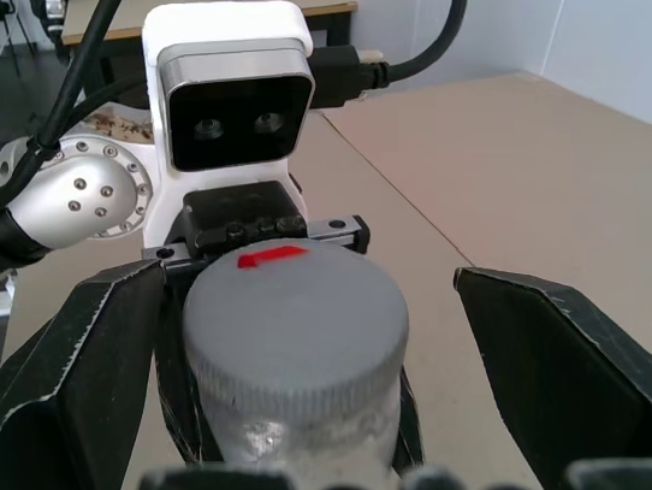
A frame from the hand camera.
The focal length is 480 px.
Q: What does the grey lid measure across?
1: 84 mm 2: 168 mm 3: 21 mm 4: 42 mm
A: 4
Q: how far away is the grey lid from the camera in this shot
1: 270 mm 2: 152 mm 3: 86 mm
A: 3
